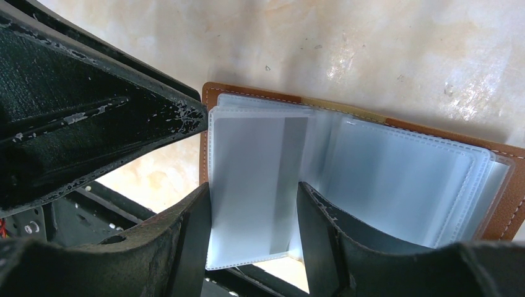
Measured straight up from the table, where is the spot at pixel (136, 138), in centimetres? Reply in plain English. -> Relative to the table, the height of the spot at pixel (136, 138) is 6.2 cm.
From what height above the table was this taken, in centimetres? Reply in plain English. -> The lens's height over the table is 14.1 cm.
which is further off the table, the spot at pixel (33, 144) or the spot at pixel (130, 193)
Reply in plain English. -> The one that's higher is the spot at pixel (33, 144).
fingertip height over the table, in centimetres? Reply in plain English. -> The fingertips are 1.8 cm off the table.
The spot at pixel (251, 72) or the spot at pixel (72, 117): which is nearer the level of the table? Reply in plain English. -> Of the spot at pixel (251, 72) and the spot at pixel (72, 117), the spot at pixel (251, 72) is lower.
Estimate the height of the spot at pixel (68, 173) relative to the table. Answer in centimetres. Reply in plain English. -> Measured up from the table, the spot at pixel (68, 173) is at 8.3 cm.
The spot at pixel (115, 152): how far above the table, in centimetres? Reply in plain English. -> The spot at pixel (115, 152) is 6.9 cm above the table.
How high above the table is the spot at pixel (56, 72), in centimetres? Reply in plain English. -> Measured up from the table, the spot at pixel (56, 72) is at 8.2 cm.
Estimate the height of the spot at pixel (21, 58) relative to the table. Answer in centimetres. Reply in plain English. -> Measured up from the table, the spot at pixel (21, 58) is at 8.8 cm.
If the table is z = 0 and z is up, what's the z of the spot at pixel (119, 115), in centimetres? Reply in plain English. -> Relative to the table, the height of the spot at pixel (119, 115) is 6.7 cm.
